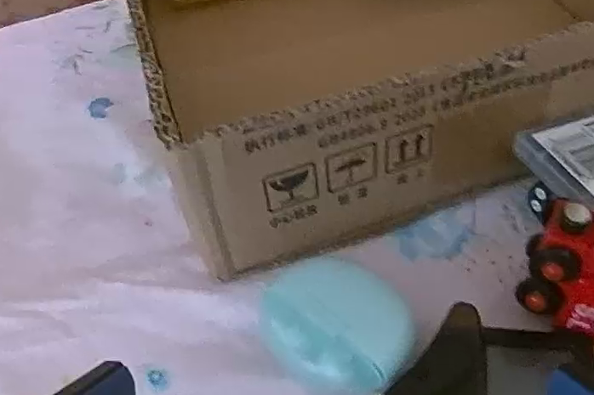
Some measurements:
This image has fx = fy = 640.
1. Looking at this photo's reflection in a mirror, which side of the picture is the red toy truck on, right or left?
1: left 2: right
1
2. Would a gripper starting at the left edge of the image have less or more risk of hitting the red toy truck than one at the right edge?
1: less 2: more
1
